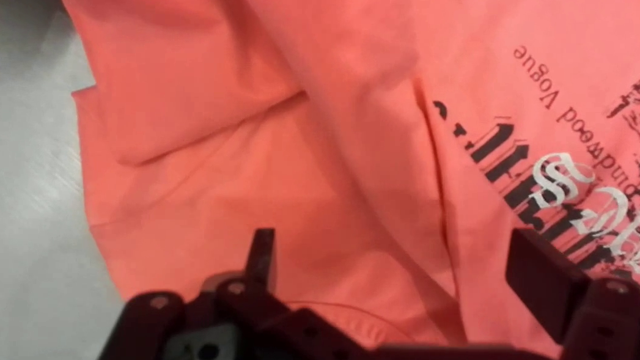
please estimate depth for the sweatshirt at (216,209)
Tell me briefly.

I'd say 21.9cm.

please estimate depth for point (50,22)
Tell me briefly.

I'd say 21.2cm.

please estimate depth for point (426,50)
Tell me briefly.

I'd say 19.0cm.

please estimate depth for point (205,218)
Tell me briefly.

I'd say 22.0cm.

